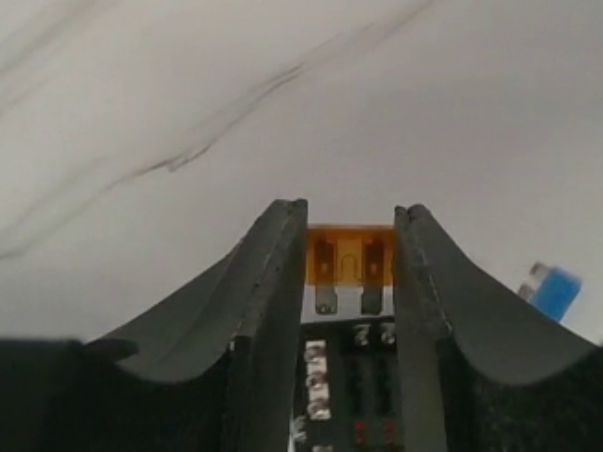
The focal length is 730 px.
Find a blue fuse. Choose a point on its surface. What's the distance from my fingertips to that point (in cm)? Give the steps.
Where the fingertips would meet: at (335, 219), depth ≈ 14.9 cm
Blue fuse: at (552, 288), depth ≈ 27.1 cm
Ahead = object depth − fingertip depth = 27.1 − 14.9 = 12.2 cm
Right of the fingertips ≈ 7.6 cm
Down from the fingertips ≈ 4.1 cm
Distance = √(ahead² + right² + down²) = √(12.2² + 7.6² + 4.1²) = 14.9 cm
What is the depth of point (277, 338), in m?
0.092
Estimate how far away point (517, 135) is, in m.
0.288
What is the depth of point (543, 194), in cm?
27.9
